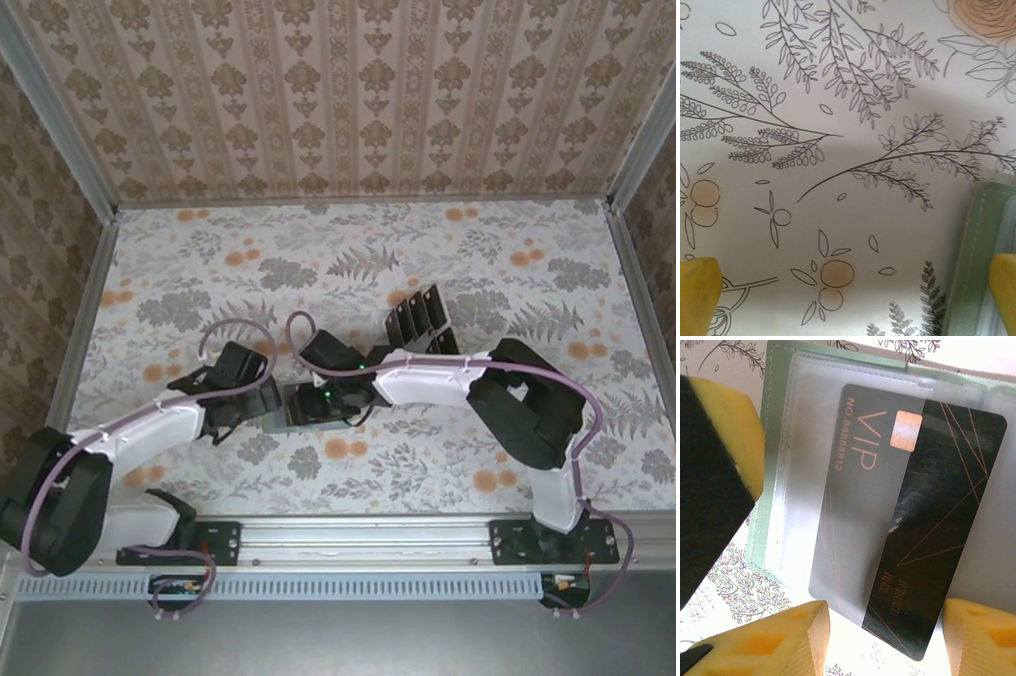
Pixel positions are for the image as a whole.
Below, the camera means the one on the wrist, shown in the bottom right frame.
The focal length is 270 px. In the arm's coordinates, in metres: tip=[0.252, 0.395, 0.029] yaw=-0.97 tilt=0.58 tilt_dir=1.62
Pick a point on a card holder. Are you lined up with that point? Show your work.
Card holder: pixel (775, 396)
Going straight down, the gripper lands at: (902, 596)
Gap right in the image ≈ -0.060 m
Gap up in the image ≈ 0.081 m
Image right, in the arm's axes = (cos(yaw), sin(yaw)) = (cos(-0.97), sin(-0.97)) = (0.565, -0.825)
Image up, in the arm's axes = (-sin(yaw), cos(yaw)) = (0.825, 0.565)
Move = gap right * image right + gap up * image up = -0.060 * (0.565, -0.825) + 0.081 * (0.825, 0.565) = (0.033, 0.095) m
Goal = tip + move = (0.252, 0.395) + (0.033, 0.095) = (0.285, 0.490) m
Distance to move = sqrt(0.033^2 + 0.095^2) = 0.101 m
Lined up (within 0.02 m)? 0.101 >= 0.02, so no
